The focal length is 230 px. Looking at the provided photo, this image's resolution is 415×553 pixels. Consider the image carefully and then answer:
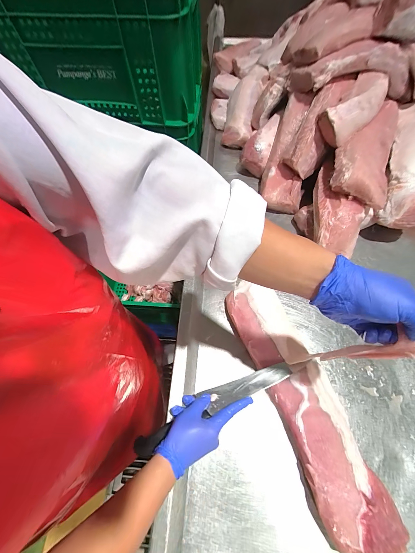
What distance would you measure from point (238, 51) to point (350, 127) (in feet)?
4.027

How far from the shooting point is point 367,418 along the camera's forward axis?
46.6 cm

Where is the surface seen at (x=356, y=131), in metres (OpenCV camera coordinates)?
(0.405, -0.394, 0.630)

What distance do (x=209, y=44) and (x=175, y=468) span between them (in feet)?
8.482

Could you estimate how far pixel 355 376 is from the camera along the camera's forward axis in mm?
502

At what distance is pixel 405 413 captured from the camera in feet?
1.537

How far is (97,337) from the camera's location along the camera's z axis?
270 mm

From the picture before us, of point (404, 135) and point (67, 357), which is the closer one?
point (67, 357)

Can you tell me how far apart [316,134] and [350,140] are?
0.091 m

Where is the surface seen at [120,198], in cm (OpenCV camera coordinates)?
(-7.9, -7.1, 21.1)

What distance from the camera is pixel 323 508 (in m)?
0.369

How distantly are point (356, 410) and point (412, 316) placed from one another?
1.155 feet

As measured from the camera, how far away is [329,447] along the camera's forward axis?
40.1 centimetres

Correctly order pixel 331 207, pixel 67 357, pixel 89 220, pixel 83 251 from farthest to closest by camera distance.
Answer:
pixel 331 207 > pixel 83 251 > pixel 89 220 > pixel 67 357

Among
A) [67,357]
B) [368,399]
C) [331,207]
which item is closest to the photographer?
[67,357]

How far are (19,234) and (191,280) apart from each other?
0.417 meters

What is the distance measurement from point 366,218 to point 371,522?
650 mm

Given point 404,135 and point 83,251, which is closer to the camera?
point 83,251

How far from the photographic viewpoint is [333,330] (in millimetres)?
549

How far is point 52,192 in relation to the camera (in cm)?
20.3

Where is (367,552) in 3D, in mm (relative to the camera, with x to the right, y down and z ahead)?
(235, 404, 340)

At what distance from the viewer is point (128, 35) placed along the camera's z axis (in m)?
0.504

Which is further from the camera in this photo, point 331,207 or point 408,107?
point 408,107
